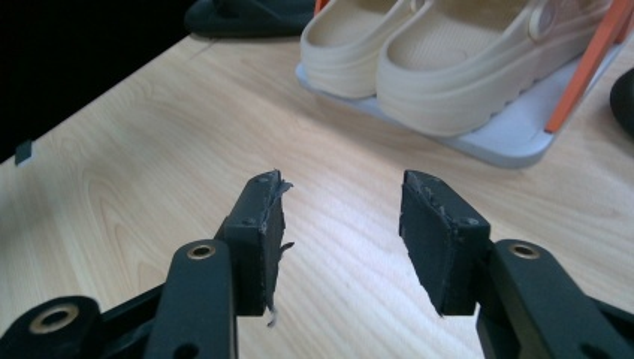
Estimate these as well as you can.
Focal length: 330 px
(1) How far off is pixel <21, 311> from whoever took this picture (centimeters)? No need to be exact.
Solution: 26
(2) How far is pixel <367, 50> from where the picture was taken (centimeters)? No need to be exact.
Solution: 25
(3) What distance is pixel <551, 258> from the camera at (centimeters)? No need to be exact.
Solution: 7
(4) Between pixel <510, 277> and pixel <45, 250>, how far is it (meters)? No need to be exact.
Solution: 0.37
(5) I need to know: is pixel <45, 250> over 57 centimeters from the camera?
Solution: Nope.
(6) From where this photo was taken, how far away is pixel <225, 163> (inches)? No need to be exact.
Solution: 12
